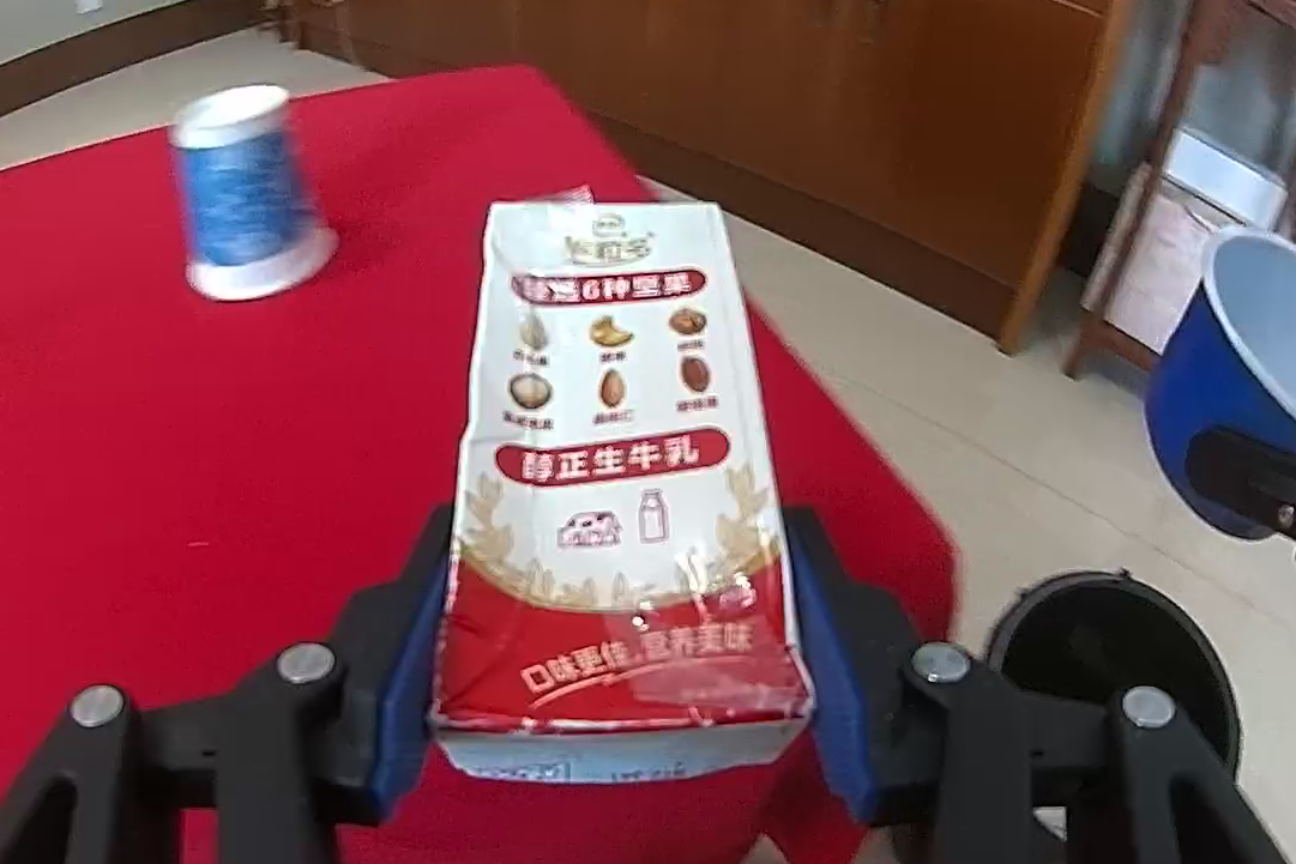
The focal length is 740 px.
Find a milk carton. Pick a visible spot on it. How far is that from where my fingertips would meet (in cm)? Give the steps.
Where the fingertips would meet: pixel (619, 530), depth ≈ 13.1 cm
Milk carton: pixel (622, 466), depth ≈ 11.3 cm
Ahead = object depth − fingertip depth = 11.3 − 13.1 = -1.8 cm
Right of the fingertips ≈ 0.1 cm
Down from the fingertips ≈ -1.5 cm
Distance = √(ahead² + right² + down²) = √((-1.8)² + 0.1² + (-1.5)²) = 2.3 cm
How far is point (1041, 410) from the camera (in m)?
0.97
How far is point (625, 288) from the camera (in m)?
0.14
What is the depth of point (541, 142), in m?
0.46
